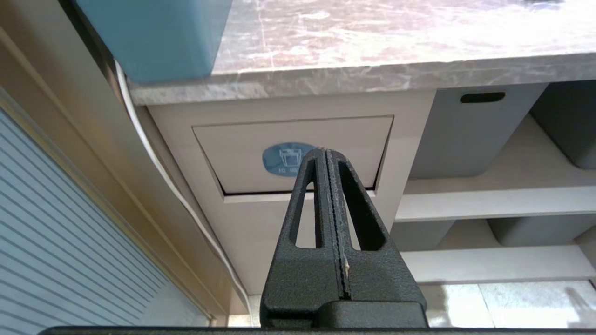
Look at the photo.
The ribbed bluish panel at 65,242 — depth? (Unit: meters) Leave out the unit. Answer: 0.393
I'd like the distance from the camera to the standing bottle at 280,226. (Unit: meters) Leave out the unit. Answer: no standing bottle in this image
